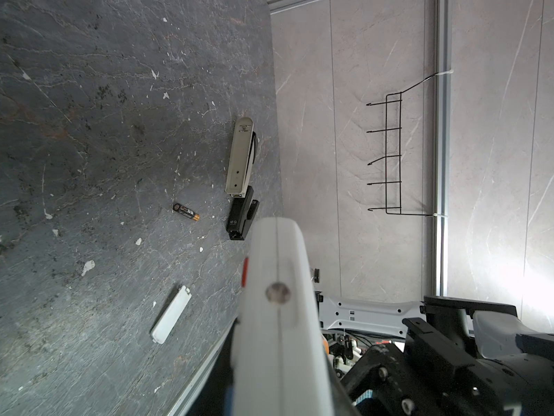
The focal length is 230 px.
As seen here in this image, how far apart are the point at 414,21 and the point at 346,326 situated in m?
0.770

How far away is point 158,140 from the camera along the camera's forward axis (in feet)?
0.892

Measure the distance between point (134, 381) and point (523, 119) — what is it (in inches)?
37.77

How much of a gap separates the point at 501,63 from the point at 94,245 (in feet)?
3.074

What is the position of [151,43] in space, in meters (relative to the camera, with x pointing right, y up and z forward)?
(-0.148, 0.179, 0.261)

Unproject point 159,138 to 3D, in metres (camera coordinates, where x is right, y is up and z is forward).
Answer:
(-0.142, 0.079, 0.273)

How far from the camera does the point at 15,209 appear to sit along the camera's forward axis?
0.506ft

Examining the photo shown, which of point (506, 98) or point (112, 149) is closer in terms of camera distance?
point (112, 149)

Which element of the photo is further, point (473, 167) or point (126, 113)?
point (473, 167)

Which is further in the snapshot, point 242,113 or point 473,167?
point 473,167

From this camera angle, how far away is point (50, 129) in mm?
171

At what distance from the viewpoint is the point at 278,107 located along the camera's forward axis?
0.794m

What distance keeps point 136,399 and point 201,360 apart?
0.112 meters

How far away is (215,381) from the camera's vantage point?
68mm

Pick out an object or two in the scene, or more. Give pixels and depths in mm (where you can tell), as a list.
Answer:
- stapler (239, 158): 440 mm
- remote (275, 306)

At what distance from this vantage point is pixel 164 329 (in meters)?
0.277

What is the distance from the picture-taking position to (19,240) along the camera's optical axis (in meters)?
0.157

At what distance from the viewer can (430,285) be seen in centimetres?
75.4
